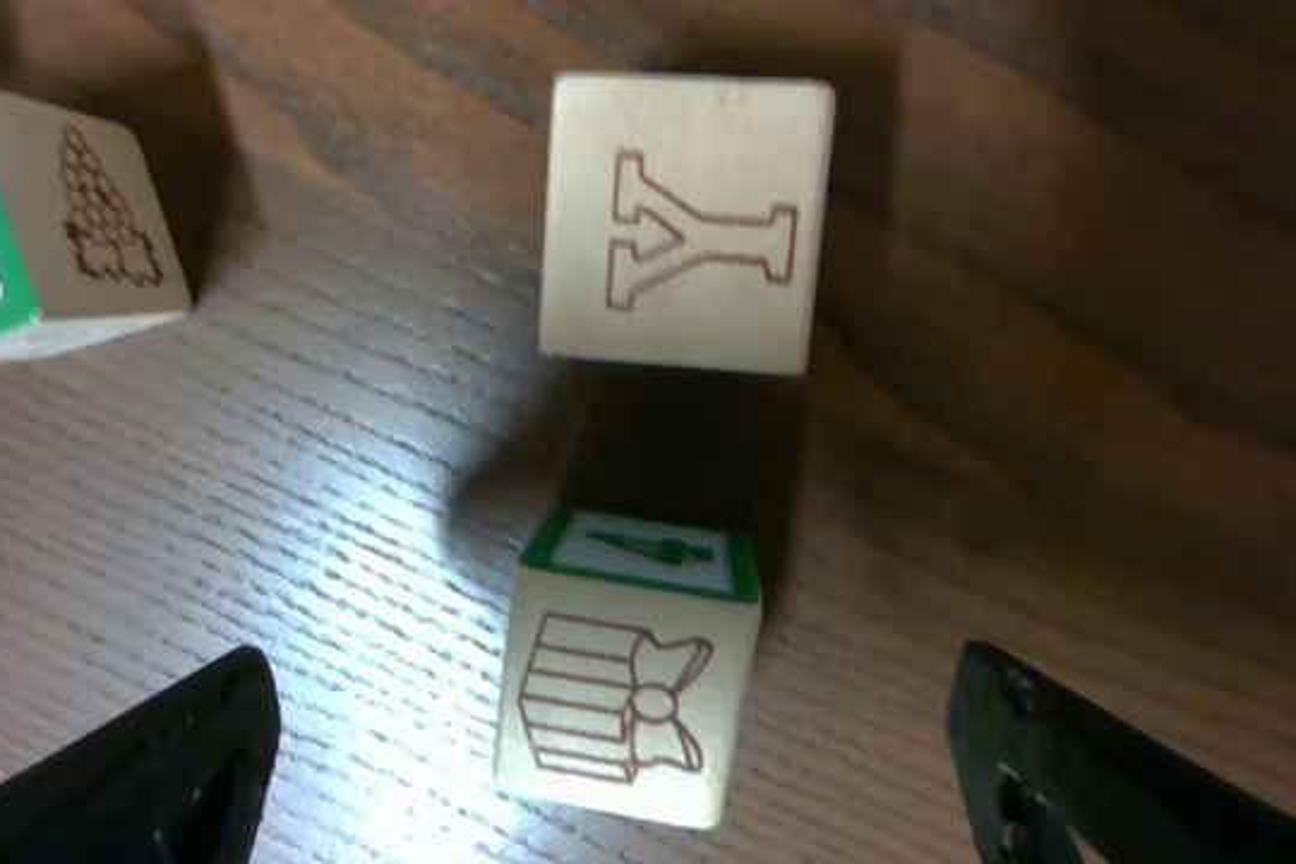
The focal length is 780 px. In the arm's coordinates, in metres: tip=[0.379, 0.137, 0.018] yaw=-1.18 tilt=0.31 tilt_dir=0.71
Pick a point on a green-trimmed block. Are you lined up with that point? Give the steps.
Green-trimmed block: at (6, 243)
Spot straight below the gripper: (597, 709)
Error right in the image ≈ -0.071 m
Error up in the image ≈ 0.057 m
Image right, in the arm's axes = (cos(yaw), sin(yaw)) = (cos(-1.18), sin(-1.18)) = (0.381, -0.925)
Image up, in the arm's axes = (-sin(yaw), cos(yaw)) = (0.925, 0.381)
Move = error right × image right + error up × image up = -0.071 × (0.381, -0.925) + 0.057 × (0.925, 0.381) = (0.026, 0.087) m
Goal = tip + move = (0.379, 0.137) + (0.026, 0.087) = (0.405, 0.224) m
Distance to move = √(0.026² + 0.087²) = 0.091 m
Lined up (within 0.02 m)? 0.091 ≥ 0.02, so no
